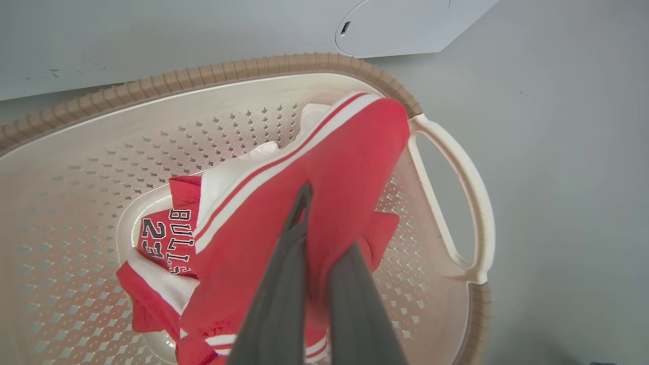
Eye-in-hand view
Would you say the surface at (422, 195) is behind the surface at (476, 45), depth-wise, from the camera's view?
[A] No
[B] Yes

A

Would you say the surface at (438, 30) is behind the surface at (169, 35), depth-wise, from the camera's view?
[A] No
[B] Yes

B

Would you say the surface at (517, 312) is behind the surface at (512, 50), depth-wise, from the camera's view?
[A] Yes
[B] No

B

How much distance separates the camera from the surface at (248, 22)?
[A] 209 mm
[B] 141 mm
[C] 96 mm

A

Roughly how far is the surface at (248, 22) from the surface at (169, 35) in the actual scene?
[A] 135 mm
[B] 68 mm

B

